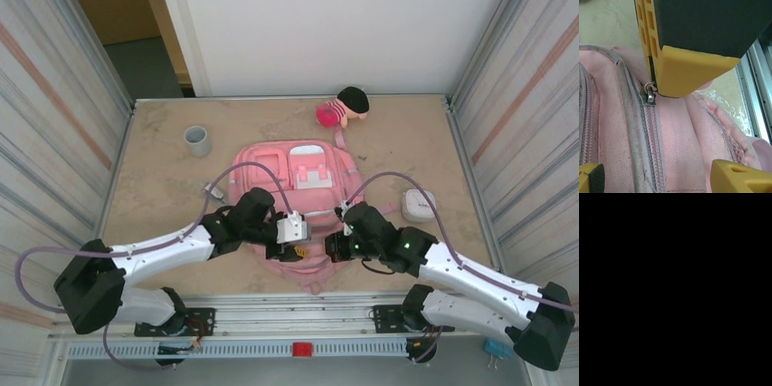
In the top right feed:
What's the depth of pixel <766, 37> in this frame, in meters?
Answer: 0.28 m
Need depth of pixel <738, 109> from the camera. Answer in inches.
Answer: 10 in
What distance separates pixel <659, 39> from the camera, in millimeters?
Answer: 70 mm
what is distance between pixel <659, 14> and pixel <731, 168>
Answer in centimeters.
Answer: 6 cm
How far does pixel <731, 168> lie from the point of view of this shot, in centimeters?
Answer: 8 cm
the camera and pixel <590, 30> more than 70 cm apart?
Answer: No
